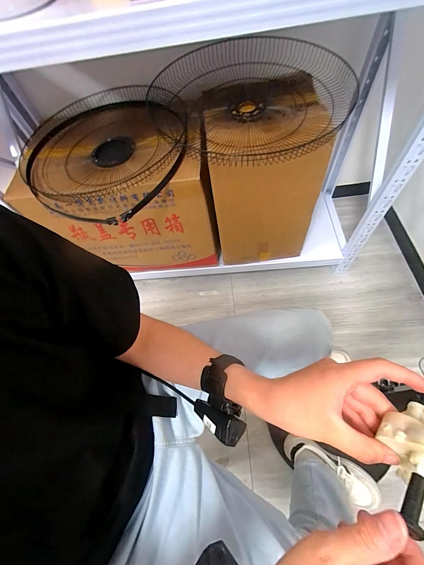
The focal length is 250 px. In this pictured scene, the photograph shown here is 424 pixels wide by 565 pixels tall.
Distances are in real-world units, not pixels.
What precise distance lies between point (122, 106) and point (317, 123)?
0.687m

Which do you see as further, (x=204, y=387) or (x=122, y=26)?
(x=122, y=26)

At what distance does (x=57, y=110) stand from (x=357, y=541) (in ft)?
4.160

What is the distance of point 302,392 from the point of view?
0.238 m

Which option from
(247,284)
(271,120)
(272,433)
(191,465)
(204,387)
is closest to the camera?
(204,387)

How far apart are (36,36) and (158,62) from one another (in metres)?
0.359

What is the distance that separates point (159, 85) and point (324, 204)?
0.869 m

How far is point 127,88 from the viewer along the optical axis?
2.877 ft

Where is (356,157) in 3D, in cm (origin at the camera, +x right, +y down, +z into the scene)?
(63.4, -54.8, 111.7)

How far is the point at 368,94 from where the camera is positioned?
0.859m

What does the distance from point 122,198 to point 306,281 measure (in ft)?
2.735

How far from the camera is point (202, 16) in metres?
0.405

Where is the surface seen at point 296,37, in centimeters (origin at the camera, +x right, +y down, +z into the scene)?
(22.0, -63.5, 66.0)

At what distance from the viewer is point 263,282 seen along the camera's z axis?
1172 millimetres

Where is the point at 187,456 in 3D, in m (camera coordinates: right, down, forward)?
(-0.041, 0.288, 0.421)

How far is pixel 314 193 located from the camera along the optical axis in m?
0.714

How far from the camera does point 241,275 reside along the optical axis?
120.2cm

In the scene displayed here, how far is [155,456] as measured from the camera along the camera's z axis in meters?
0.388

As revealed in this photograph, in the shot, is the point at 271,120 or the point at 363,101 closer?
the point at 271,120

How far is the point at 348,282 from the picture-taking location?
3.709ft

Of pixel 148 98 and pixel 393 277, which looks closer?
pixel 148 98

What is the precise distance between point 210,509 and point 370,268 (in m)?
1.126

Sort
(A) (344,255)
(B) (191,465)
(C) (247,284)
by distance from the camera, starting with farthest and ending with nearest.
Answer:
(C) (247,284), (A) (344,255), (B) (191,465)
